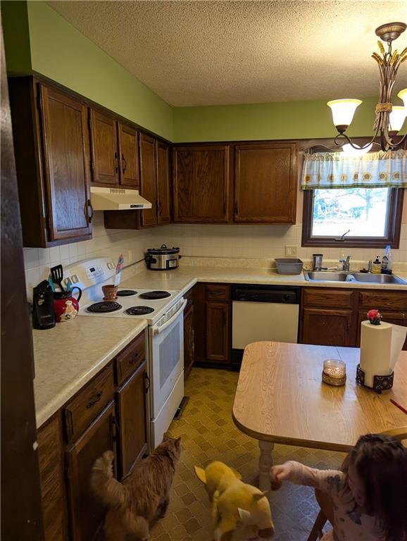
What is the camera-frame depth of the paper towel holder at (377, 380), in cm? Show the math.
Edges: (356, 375), (393, 384)
Physical size across the line of sight ≈ 16.1 cm
Apparent size = √((393 − 356)² + (384 − 375)²) = 38 px
Focal length ≈ 370 px
Distance from the camera = focal length × physical size / apparent size = 370 × 16.1 / 38 = 156.8 cm
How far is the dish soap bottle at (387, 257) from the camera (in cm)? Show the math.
Edges: (386, 245), (386, 274)
Physical size across the line of sight ≈ 27.9 cm
Apparent size = 274 − 245 = 29 px
Distance from the camera = focal length × physical size / apparent size = 370 × 27.9 / 29 = 356.0 cm
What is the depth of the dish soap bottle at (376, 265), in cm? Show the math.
Edges: (377, 255), (377, 273)
Physical size across the line of sight ≈ 17.6 cm
Apparent size = 273 − 255 = 18 px
Distance from the camera = focal length × physical size / apparent size = 370 × 17.6 / 18 = 361.8 cm
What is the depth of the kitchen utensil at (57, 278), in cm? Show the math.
Edges: (59, 264), (61, 291)
Physical size across the line of sight ≈ 16.1 cm
Apparent size = √((61 − 59)² + (291 − 264)²) = 27 px
Distance from the camera = focal length × physical size / apparent size = 370 × 16.1 / 27 = 220.6 cm
